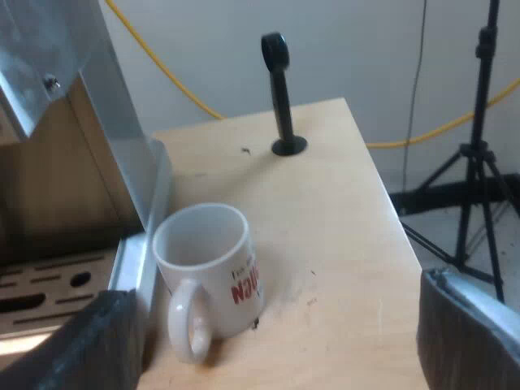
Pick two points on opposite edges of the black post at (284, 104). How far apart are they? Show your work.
Physical span ≈ 15.9 cm
Endpoints: (277, 33), (290, 155)
Span in pixels = √((290 - 277)² + (155 - 33)²) = 123 px
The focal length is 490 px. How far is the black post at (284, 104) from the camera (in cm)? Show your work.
Distance from the camera = focal length · physical span / span in pixels = 490 · 15.9 / 123 = 63.3 cm
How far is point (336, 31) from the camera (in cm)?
117.7
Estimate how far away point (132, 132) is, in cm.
52.6
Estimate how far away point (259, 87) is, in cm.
126.4
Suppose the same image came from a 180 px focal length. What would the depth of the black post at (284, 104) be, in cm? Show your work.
Distance from the camera = focal length · physical span / span in pixels = 180 · 15.9 / 123 = 23.3 cm
